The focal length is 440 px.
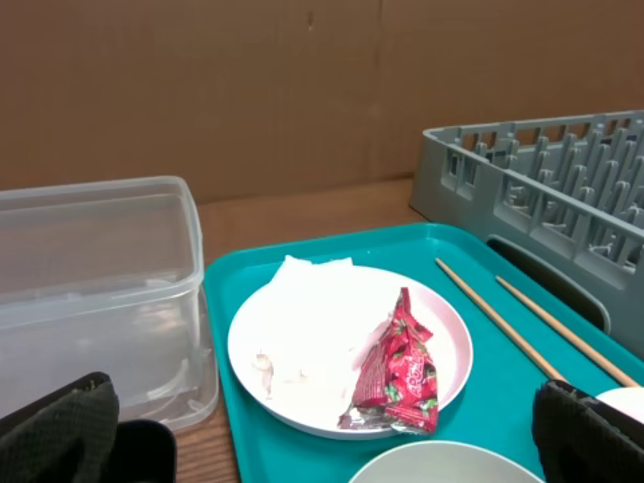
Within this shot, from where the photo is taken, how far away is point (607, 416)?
74mm

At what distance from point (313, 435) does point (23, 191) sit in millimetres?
309

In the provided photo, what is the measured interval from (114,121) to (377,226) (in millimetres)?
347

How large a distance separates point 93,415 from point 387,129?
0.622 metres

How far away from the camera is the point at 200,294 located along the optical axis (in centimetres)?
27.8

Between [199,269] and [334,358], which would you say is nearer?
[199,269]

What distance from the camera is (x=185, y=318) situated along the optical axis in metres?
0.269

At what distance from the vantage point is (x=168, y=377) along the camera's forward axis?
0.998 feet

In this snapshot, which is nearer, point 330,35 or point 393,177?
point 330,35

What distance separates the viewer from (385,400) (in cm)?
25.8

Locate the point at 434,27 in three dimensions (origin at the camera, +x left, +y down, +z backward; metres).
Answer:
(-0.158, -0.301, -0.609)

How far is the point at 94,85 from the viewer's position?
0.506 meters

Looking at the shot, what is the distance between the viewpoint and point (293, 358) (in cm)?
33.7

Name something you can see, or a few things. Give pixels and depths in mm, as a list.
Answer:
- brown cardboard wall [298, 82]: 579 mm

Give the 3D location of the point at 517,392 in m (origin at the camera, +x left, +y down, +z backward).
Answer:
(-0.143, 0.110, -0.315)

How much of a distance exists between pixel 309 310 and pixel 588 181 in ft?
1.587

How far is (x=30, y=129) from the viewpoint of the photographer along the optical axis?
507 millimetres

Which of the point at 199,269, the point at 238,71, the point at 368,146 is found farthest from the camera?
the point at 368,146
